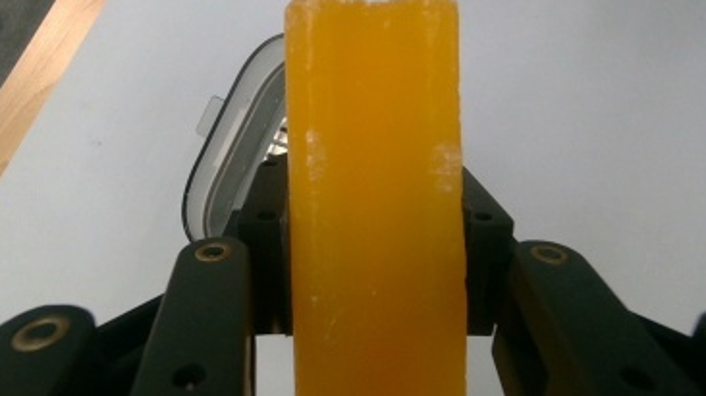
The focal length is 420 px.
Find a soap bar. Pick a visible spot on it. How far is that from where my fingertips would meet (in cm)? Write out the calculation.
Where the fingertips would meet: pixel (348, 181), depth ≈ 10.8 cm
Soap bar: pixel (371, 55), depth ≈ 8.0 cm
Ahead = object depth - fingertip depth = 8.0 - 10.8 = -2.8 cm
Right of the fingertips ≈ 0.3 cm
Down from the fingertips ≈ -2.3 cm
Distance = √(ahead² + right² + down²) = √((-2.8)² + 0.3² + (-2.3)²) = 3.6 cm
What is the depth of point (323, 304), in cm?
8.0
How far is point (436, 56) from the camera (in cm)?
8.0
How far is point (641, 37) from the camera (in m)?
0.240
